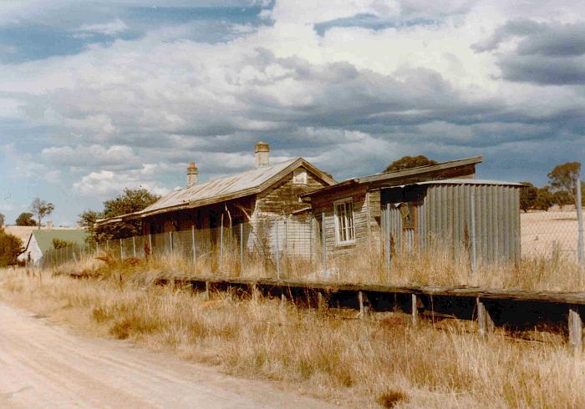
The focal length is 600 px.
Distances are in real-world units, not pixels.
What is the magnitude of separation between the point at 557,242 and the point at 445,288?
6.48 ft

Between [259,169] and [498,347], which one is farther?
[259,169]

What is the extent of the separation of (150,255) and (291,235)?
5.38m

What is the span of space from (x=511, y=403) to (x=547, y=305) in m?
3.31

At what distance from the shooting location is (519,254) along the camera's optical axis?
47.5ft

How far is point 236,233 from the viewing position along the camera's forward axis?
22.4 metres

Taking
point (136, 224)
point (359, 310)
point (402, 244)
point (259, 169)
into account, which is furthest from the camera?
point (136, 224)

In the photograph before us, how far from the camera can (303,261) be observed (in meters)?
15.4

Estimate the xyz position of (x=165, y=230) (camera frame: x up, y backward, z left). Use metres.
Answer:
(-1.35, -30.92, 6.55)

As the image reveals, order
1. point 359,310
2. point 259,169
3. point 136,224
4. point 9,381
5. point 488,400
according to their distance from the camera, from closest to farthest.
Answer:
1. point 488,400
2. point 9,381
3. point 359,310
4. point 259,169
5. point 136,224

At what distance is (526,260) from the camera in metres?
9.77

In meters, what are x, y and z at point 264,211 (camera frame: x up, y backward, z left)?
(-0.27, -22.84, 1.06)

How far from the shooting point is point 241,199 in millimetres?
23469

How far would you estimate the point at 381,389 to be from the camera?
623cm

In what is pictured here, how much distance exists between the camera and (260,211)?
2277cm

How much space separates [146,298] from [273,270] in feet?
11.3

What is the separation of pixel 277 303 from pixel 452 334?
571 cm

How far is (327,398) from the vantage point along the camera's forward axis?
634cm

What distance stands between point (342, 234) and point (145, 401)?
45.2ft

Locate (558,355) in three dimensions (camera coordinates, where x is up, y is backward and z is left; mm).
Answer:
(-1624, -6480, -2866)

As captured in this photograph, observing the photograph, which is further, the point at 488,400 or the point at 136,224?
the point at 136,224

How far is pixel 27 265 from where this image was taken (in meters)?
44.5

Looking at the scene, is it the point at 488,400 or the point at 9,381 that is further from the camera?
the point at 9,381
